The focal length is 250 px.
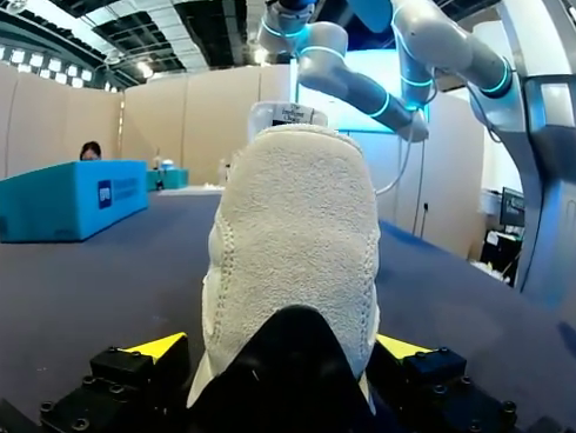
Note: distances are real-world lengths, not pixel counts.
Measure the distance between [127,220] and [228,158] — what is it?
73.34 inches

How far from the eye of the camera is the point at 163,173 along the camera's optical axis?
5.514 feet

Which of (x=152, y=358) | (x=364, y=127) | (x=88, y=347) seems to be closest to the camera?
(x=152, y=358)

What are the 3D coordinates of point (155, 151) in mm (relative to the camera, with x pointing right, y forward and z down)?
(-1344, 2247, -705)

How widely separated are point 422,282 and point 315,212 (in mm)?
256

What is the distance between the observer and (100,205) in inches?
15.25

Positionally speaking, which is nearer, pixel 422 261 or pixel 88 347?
pixel 88 347

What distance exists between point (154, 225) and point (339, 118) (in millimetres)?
1567

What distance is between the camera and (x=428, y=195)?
2.260m

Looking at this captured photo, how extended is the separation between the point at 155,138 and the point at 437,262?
262.6 centimetres

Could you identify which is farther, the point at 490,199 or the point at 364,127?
the point at 490,199

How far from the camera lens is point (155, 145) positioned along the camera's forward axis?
7.332ft

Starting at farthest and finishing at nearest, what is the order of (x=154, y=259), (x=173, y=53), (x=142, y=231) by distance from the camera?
(x=173, y=53)
(x=142, y=231)
(x=154, y=259)

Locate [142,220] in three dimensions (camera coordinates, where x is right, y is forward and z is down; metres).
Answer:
(-0.325, 0.491, 0.002)

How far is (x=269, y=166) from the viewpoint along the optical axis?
64 mm

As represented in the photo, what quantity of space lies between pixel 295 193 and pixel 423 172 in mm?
2594

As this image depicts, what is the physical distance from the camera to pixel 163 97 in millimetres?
2146

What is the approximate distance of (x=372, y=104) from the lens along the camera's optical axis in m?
0.578

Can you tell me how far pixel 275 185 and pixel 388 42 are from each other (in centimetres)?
414.2

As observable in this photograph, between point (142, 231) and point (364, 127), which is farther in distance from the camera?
point (364, 127)

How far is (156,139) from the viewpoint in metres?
2.225

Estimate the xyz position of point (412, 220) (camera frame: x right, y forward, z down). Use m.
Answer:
(1.257, 2.306, 0.016)

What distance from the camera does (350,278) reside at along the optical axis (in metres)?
0.062
